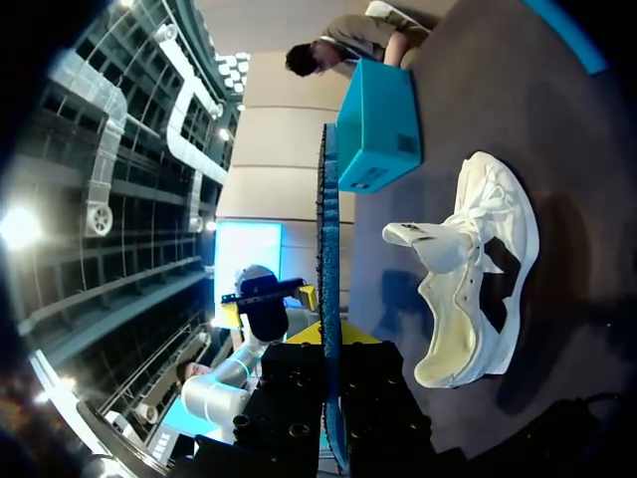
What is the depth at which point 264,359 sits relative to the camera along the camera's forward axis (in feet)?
0.202

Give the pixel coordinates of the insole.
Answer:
(331,299)

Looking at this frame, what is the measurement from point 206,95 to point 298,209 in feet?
16.954

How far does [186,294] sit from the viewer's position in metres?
4.994

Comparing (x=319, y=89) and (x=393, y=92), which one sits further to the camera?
(x=319, y=89)

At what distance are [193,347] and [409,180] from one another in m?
6.843

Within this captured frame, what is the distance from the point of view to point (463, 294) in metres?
0.161

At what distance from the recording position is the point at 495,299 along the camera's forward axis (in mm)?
158

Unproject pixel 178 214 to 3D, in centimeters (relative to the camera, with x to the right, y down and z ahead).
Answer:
(-430.2, -84.7, 466.7)

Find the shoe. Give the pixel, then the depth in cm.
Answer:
(468, 289), 16.0 cm

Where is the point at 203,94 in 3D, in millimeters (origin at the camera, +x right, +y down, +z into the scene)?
(-3449, -4024, 3701)

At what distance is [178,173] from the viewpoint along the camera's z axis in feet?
14.302

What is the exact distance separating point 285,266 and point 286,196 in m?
0.695

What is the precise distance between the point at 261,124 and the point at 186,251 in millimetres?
5031

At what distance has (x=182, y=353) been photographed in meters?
4.268

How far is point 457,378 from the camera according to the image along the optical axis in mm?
161

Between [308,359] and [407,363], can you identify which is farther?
[407,363]

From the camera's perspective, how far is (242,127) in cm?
204.2
